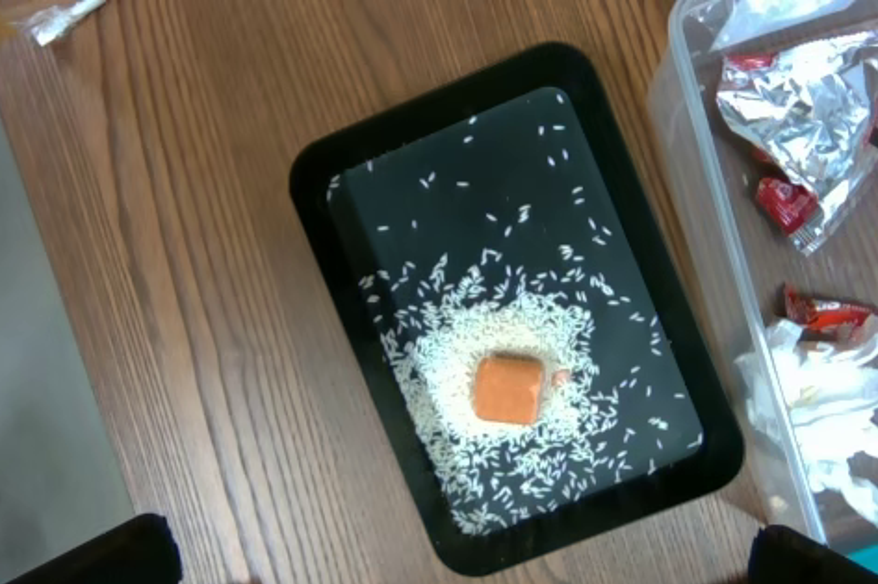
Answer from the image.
Prompt: Hey, how wide's the orange cube near x=509, y=379?
1) 38 mm
2) 13 mm
3) 22 mm
Response: 1)

Prompt: How wide should I open the fingers to get around the black tray near x=550, y=65?
1) 349 mm
2) 65 mm
3) 200 mm
4) 114 mm
Response: 3)

Prompt: Give an estimate of the overall length of the black tray near x=550, y=65.
1) 290 mm
2) 474 mm
3) 777 mm
Response: 1)

Prompt: Find the depth of the orange cube near x=509, y=379.
1) 229 mm
2) 553 mm
3) 356 mm
4) 860 mm
Response: 3)

Prompt: what depth is the black tray near x=550, y=65 at
1) 366 mm
2) 1091 mm
3) 632 mm
Response: 1)

